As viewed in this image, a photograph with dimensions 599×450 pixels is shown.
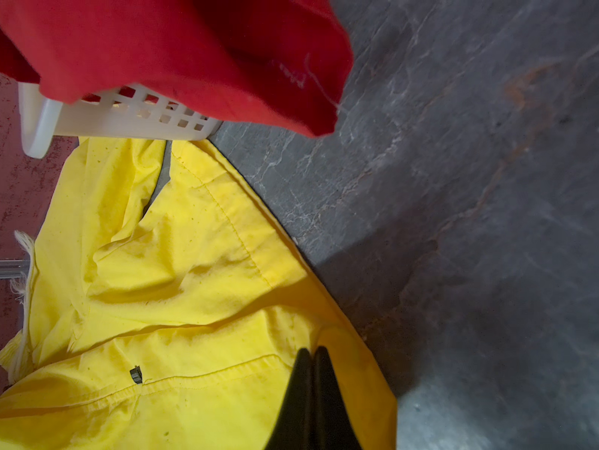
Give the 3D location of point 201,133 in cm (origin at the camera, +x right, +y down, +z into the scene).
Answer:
(-7.9, -7.0, 20.7)

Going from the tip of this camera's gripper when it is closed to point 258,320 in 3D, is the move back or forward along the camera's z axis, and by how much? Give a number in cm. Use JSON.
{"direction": "forward", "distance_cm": 5.5}

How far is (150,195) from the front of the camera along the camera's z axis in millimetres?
272

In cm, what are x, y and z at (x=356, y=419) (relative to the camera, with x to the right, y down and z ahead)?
(2.2, 7.1, 9.9)

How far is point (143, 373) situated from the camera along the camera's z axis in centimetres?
21.3

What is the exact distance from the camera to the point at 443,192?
0.112 metres

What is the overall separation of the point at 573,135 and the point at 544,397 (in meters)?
0.089

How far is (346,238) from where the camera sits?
0.139m

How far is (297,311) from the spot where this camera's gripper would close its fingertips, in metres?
0.045

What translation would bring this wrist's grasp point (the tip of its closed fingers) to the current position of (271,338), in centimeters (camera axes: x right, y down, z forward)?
(-1.8, 1.1, 4.8)

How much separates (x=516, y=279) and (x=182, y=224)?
8.82 inches

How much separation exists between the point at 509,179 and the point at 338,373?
101 millimetres

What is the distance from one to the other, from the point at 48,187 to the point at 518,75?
0.836 metres

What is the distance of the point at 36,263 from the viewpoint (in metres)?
0.407

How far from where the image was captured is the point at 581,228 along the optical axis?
3.36 inches

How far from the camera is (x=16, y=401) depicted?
0.278 m

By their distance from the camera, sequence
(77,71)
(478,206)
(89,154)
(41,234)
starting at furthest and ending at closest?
(41,234) > (89,154) > (478,206) > (77,71)

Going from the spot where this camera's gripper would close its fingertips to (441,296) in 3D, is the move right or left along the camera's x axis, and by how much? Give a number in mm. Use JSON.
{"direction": "right", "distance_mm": 61}

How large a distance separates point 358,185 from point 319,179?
0.085 feet

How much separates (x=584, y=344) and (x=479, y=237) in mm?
44

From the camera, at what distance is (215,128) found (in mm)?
214

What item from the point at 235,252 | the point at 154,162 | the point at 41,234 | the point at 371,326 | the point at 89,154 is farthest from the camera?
the point at 41,234

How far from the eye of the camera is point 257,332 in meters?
0.151

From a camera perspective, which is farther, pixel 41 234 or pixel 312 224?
pixel 41 234

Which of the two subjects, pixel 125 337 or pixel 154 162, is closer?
pixel 125 337

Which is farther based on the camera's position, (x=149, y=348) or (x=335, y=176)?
(x=149, y=348)

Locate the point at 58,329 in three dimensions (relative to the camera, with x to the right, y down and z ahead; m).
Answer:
(-0.316, 0.128, 0.345)
